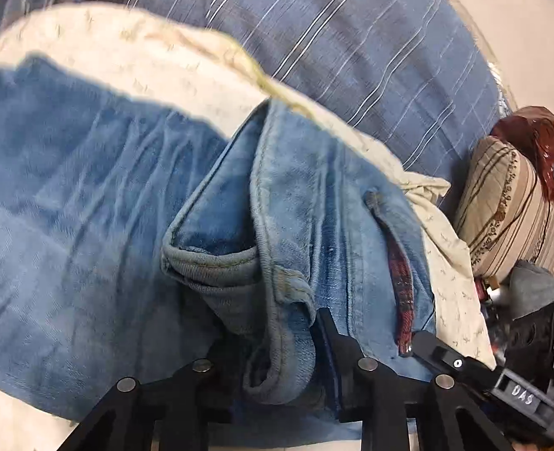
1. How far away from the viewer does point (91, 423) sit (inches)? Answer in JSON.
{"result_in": 1.6}
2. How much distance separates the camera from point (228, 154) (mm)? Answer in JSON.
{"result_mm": 128}
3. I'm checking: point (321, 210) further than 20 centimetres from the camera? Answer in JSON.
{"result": false}
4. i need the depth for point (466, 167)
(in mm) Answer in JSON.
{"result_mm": 492}
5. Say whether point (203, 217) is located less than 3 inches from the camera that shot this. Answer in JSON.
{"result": false}
